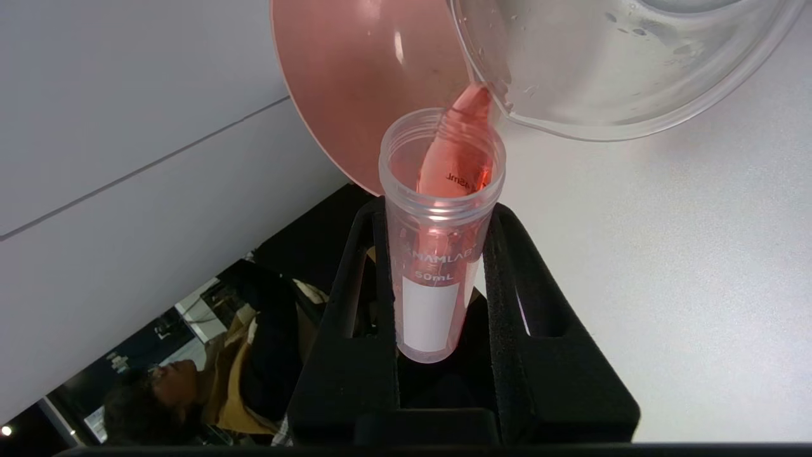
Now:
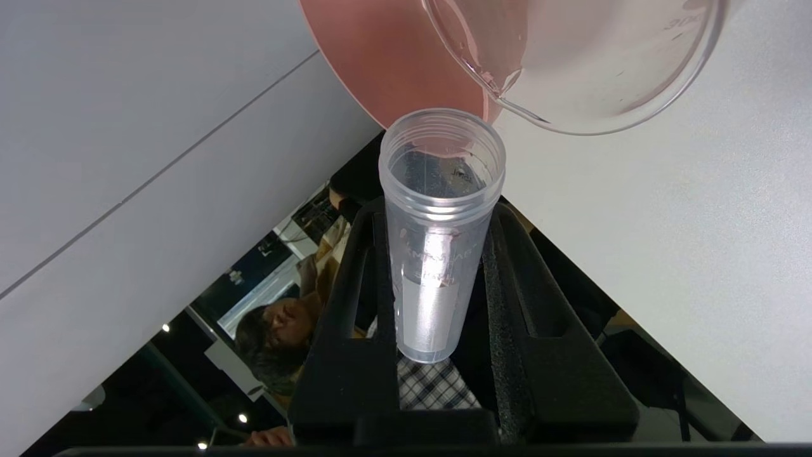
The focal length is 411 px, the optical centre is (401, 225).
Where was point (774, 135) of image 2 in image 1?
[730, 190]
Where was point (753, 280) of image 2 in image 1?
[707, 342]
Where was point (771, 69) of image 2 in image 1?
[728, 127]
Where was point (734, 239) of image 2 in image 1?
[690, 299]
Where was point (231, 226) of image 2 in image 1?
[136, 286]
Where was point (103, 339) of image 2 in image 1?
out of view
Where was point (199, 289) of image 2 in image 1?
[77, 364]
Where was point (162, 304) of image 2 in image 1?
[19, 382]
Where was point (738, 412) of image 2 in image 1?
out of view
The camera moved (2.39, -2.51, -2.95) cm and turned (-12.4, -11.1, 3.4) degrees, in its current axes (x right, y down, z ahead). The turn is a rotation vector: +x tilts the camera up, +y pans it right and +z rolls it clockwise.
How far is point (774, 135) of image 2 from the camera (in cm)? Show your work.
In image 1: (730, 190)
Lens distortion: small
Corrected for the turn = (730, 190) rotated by (12.4, 11.1, -3.4) degrees = (906, 51)
Disparity in x = 906 − 774 = 132 px
Pixels from centre = 906 − 401 = 505 px
Depth = (focal length × move right − pixels from centre × move ahead) ÷ disparity = (411 × 2.39 − 505 × (-2.95)) ÷ 132 = (982.29 − (-1489.75)) ÷ 132 = 2472.04 ÷ 132 = 18.7 cm
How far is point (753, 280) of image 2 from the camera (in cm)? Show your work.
In image 1: (707, 342)
Lens distortion: small
Corrected for the turn = (707, 342) rotated by (12.4, 11.1, -3.4) degrees = (843, 239)
Disparity in x = 843 − 753 = 90 px
Pixels from centre = 843 − 401 = 442 px
Depth = (focal length × move right − pixels from centre × move ahead) ÷ disparity = (411 × 2.39 − 442 × (-2.95)) ÷ 90 = (982.29 − (-1303.9)) ÷ 90 = 2286.19 ÷ 90 = 25.4 cm
